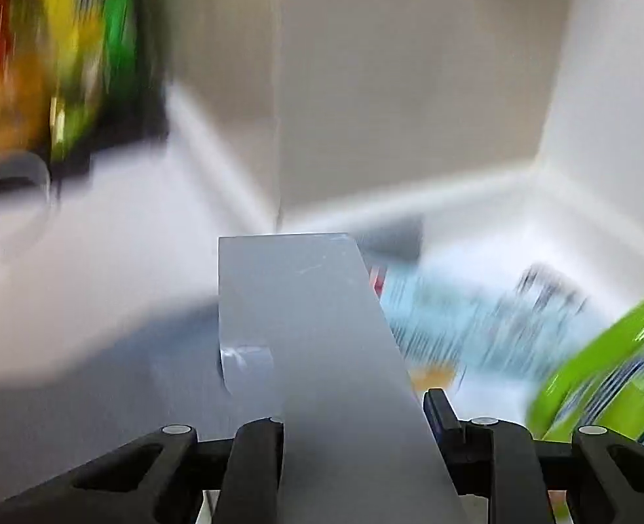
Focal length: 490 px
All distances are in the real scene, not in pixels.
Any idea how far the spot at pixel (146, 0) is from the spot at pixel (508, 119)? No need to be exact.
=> About 14 inches.
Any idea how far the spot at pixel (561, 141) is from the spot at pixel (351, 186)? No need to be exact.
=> About 7 inches.
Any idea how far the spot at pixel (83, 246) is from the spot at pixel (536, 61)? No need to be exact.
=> About 15 inches.
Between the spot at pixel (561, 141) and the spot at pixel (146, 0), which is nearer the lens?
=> The spot at pixel (561, 141).
